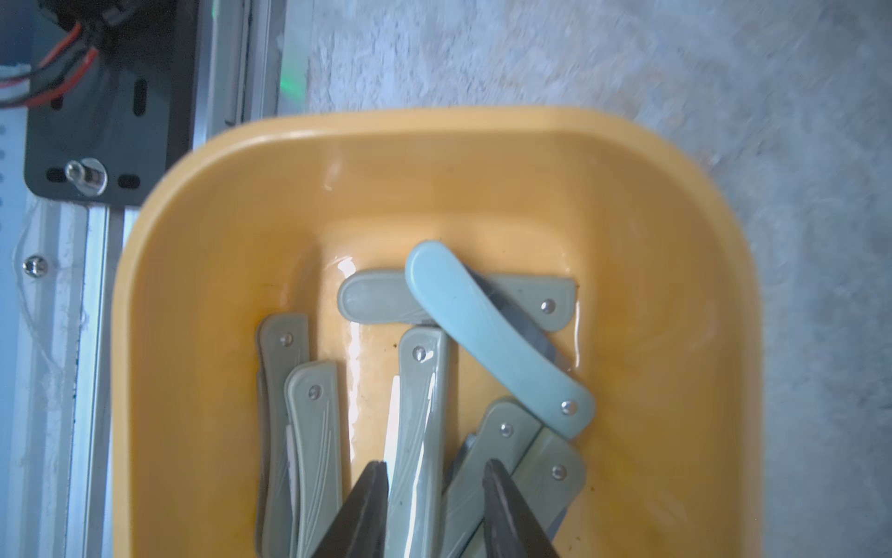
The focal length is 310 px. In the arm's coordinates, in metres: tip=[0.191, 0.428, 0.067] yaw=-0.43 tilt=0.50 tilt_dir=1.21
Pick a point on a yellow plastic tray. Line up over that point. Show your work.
Yellow plastic tray: at (304, 200)
Where the gripper would land: (438, 434)
Error right in the image ≈ -0.048 m
Error up in the image ≈ 0.081 m
Image right, in the arm's axes = (cos(yaw), sin(yaw)) = (cos(-0.43), sin(-0.43)) = (0.909, -0.417)
Image up, in the arm's axes = (-sin(yaw), cos(yaw)) = (0.417, 0.909)
Move = error right · image right + error up · image up = -0.048 · (0.909, -0.417) + 0.081 · (0.417, 0.909) = (-0.010, 0.094) m
Target = tip + move = (0.191, 0.428) + (-0.010, 0.094) = (0.181, 0.522) m
Length of the move = √((-0.010)² + 0.094²) = 0.095 m
Lined up before moving (within 0.02 m)? 0.095 ≥ 0.02, so no
